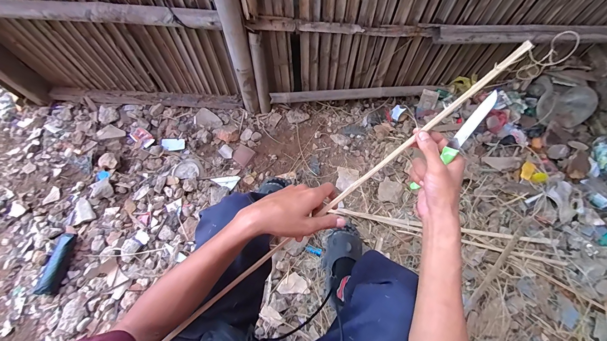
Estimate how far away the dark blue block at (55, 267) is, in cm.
94.1
